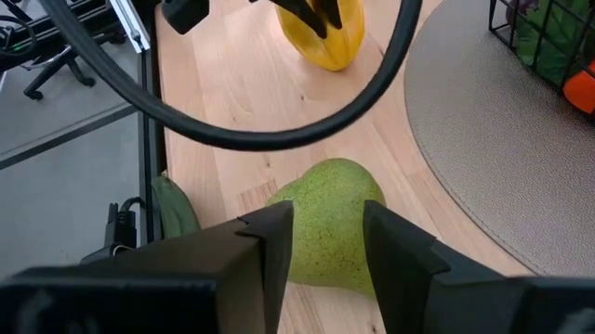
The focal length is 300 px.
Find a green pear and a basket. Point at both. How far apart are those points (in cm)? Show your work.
Green pear: pixel (329, 193), depth ≈ 15.5 cm
Basket: pixel (546, 31), depth ≈ 21.4 cm
Offset in the image plane ≈ 19.6 cm
Depth offset = 21.4 - 15.5 = 5.9 cm
Distance = √(offset in the image plane² + depth offset²) = √(19.6² + 5.9²) = 20.5 cm
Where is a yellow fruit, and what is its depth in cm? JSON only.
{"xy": [331, 52], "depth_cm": 27.0}
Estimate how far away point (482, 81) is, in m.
0.252
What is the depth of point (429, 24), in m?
0.298
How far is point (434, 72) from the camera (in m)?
0.268
